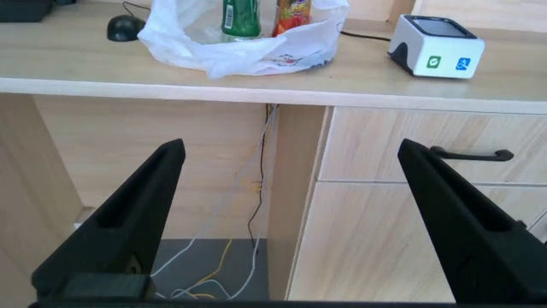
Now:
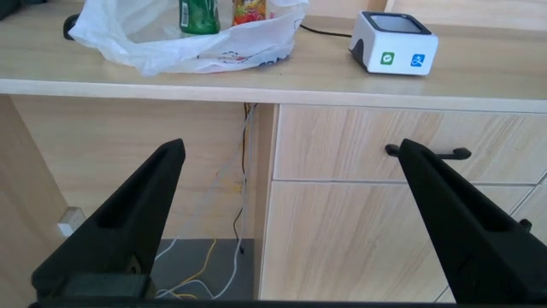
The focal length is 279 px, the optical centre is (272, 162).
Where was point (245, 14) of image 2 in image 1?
[291, 16]
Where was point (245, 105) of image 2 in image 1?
[267, 106]
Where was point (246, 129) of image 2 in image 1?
[267, 130]
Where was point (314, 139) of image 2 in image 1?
[363, 140]
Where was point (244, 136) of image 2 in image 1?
[264, 136]
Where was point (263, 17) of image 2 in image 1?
[307, 20]
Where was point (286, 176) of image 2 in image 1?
[331, 177]
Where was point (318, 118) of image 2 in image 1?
[369, 120]
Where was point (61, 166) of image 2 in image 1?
[79, 166]
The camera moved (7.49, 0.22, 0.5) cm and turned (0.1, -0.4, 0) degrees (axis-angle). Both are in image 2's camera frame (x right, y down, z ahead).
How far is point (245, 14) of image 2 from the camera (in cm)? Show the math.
Match in image 1: (291, 16)
Lens distortion: small
Without the rotation = (291, 16) rotated by (-0.1, 0.4, 0) degrees = (293, 17)
Disparity in x = 293 - 245 = 48 px
Pixels from centre = 293 - 272 = 21 px
Depth = (focal length * move right - pixels from centre * move ahead) / disparity = (279 * 7.49 - 21 * 0.5) / 48 = (2089.71 - 10.5) / 48 = 2079.21 / 48 = 43.3 cm
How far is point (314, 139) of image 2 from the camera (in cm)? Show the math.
Match in image 1: (363, 140)
Lens distortion: small
Without the rotation = (363, 140) rotated by (-0.1, 0.4, 0) degrees = (365, 140)
Disparity in x = 365 - 314 = 51 px
Pixels from centre = 365 - 272 = 93 px
Depth = (focal length * move right - pixels from centre * move ahead) / disparity = (279 * 7.49 - 93 * 0.5) / 51 = (2089.71 - 46.5) / 51 = 2043.21 / 51 = 40.1 cm
